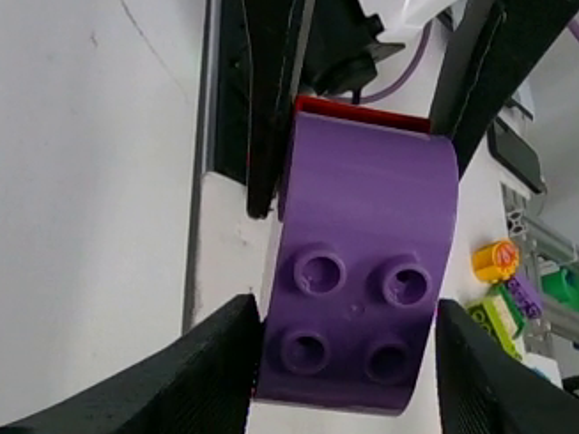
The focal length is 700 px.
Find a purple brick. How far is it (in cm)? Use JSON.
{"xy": [358, 215], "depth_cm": 12.3}
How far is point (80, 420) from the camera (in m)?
0.082
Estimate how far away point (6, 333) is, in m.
0.370
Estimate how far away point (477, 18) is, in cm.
14.2
